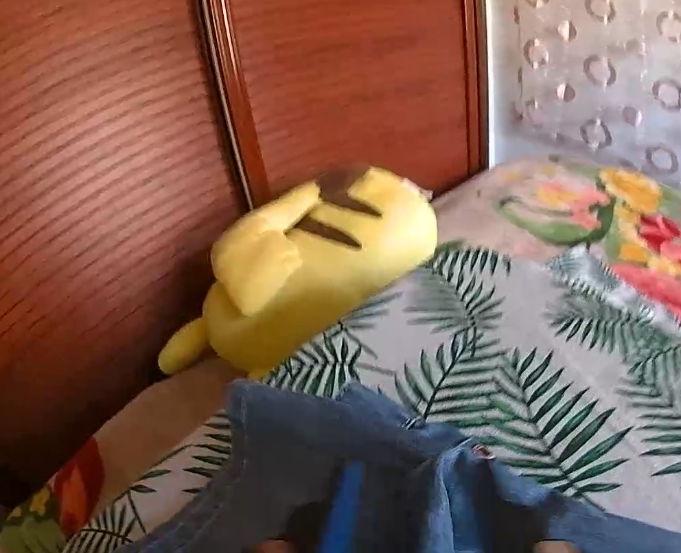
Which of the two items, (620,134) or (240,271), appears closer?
(240,271)

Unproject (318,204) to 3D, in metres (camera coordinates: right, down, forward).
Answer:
(-0.034, -0.108, 0.636)

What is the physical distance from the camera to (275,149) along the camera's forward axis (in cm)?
69.5

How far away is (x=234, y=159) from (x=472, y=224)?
0.491m

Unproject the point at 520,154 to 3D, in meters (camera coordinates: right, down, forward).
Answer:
(0.842, -0.635, 1.939)

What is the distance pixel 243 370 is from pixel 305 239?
199 mm

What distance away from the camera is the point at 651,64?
4.048 feet

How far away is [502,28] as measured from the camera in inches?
65.47

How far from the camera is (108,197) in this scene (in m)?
0.532

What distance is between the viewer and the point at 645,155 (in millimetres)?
1441

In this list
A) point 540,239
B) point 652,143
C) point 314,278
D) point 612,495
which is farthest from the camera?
point 652,143

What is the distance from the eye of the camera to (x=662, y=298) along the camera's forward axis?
2.083 ft

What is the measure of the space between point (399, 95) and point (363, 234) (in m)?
0.420

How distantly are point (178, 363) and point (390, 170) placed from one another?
56.3 cm

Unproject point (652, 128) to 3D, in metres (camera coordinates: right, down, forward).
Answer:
(1.211, -0.694, 1.362)

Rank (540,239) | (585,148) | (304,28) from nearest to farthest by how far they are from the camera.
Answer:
(304,28) → (540,239) → (585,148)

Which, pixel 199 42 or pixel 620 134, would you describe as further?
pixel 620 134

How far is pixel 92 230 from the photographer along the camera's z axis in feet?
1.733

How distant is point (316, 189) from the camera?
666 millimetres

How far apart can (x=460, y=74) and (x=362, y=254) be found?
0.643 meters

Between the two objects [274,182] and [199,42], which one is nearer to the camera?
[199,42]

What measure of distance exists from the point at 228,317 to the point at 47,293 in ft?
0.890

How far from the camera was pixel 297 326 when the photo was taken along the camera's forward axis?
0.520 metres
